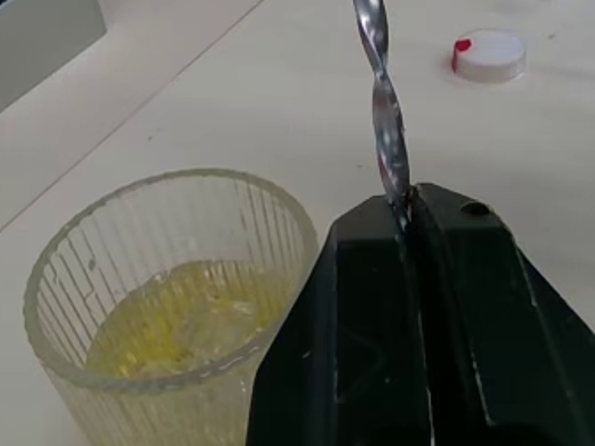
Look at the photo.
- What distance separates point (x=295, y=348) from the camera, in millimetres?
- 67 mm
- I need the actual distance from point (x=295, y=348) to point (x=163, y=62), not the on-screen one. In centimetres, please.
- 37.3 cm
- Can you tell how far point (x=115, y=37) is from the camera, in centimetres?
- 44.5 cm
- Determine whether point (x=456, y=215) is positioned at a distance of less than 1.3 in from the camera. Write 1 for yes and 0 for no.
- 0
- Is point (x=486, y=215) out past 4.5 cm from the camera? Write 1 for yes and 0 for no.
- 1
